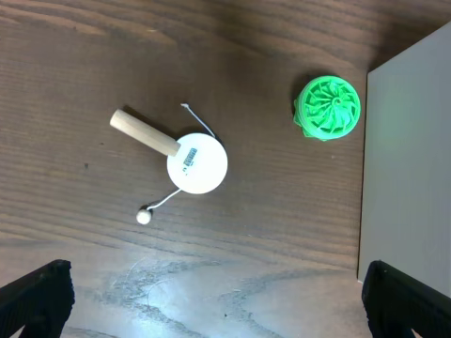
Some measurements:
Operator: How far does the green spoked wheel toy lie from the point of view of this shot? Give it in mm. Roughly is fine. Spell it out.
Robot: two hundred forty-four millimetres
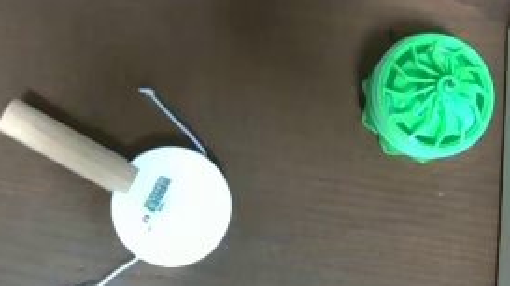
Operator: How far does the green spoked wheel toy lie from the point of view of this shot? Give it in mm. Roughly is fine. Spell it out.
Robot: two hundred forty-five millimetres
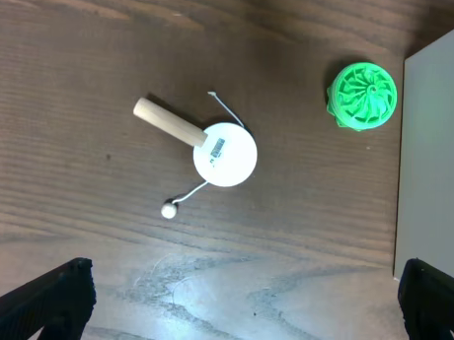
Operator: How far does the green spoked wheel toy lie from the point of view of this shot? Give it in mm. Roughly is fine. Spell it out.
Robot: two hundred forty-three millimetres
